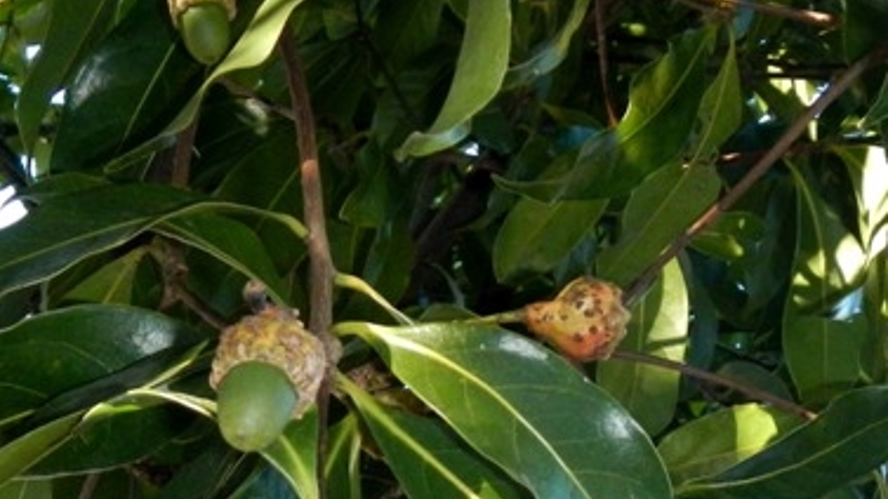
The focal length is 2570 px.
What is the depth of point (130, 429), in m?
0.501
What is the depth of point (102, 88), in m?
0.558
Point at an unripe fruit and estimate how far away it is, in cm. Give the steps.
Location: (269, 377)
Edges: (236, 448), (290, 311)
Apparent size = √((290 - 236)² + (448 - 311)²) = 147 px
Actual size ≈ 2.6 cm
Distance = focal length · actual size / apparent size = 2570 · 2.6 / 147 = 45.5 cm
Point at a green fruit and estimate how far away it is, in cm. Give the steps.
Location: (255, 406)
Edges: (241, 450), (269, 363)
Apparent size = √((269 - 241)² + (450 - 363)²) = 91 px
Actual size ≈ 1.5 cm
Distance = focal length · actual size / apparent size = 2570 · 1.5 / 91 = 42.4 cm
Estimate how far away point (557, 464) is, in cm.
45.3
